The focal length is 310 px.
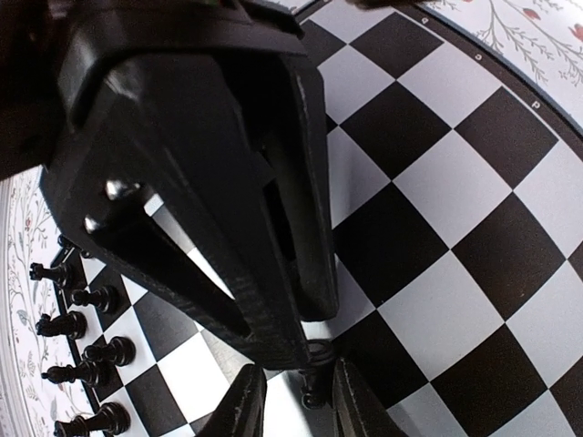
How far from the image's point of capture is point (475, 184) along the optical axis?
9.5cm

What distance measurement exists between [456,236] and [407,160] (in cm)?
3.2

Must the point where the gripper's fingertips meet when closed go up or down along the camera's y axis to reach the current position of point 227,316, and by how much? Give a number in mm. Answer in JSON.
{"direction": "up", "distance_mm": 25}

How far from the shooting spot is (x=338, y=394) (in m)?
0.086

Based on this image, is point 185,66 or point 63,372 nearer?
point 185,66

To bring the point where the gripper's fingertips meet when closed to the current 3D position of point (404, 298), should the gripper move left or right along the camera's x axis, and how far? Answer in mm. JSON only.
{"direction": "right", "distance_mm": 35}

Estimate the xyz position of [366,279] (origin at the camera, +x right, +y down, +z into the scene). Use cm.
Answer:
(2.5, 2.1, 10.1)

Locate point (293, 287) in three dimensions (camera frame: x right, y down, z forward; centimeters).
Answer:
(0.0, 2.3, 9.9)

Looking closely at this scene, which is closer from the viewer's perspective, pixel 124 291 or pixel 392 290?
pixel 392 290

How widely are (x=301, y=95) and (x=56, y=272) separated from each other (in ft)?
0.591

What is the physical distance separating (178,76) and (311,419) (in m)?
0.111

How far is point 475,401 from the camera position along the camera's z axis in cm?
7.8

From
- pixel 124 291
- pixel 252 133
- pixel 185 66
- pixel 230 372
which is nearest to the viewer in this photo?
pixel 185 66

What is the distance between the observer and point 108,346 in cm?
12.4

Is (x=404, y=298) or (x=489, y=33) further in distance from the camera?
(x=489, y=33)

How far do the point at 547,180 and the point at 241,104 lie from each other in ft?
0.351

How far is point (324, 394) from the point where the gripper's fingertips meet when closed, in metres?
0.012

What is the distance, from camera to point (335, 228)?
109 mm

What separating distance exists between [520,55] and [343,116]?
101 mm

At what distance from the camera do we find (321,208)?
0.085m

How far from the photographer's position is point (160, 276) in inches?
3.05

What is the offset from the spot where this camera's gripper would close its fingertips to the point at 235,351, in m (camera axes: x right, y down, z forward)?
(-0.024, 0.000, 0.018)

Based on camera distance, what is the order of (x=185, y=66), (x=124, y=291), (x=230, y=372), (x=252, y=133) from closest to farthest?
(x=185, y=66) < (x=252, y=133) < (x=230, y=372) < (x=124, y=291)

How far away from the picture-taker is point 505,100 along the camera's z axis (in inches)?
3.77

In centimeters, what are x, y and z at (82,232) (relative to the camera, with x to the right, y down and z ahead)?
(-5.6, 0.4, 7.0)

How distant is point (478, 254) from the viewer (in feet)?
0.293

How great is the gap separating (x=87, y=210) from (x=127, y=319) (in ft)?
0.308
